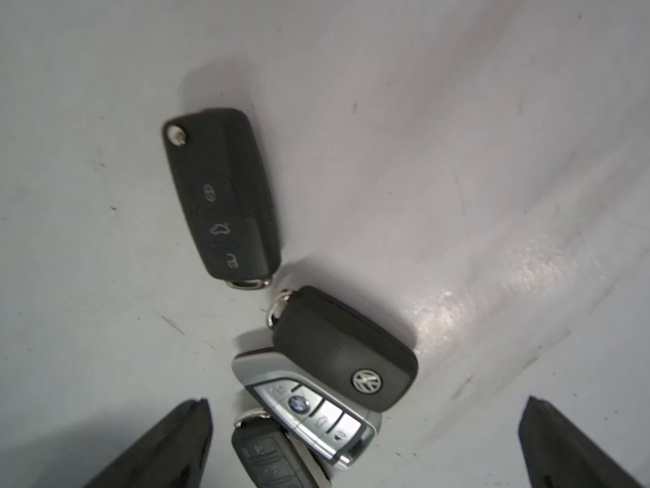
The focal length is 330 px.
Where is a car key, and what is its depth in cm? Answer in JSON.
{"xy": [207, 140], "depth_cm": 11.5}
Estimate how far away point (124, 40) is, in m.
0.12
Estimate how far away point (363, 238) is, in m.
0.14
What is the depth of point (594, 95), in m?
0.11
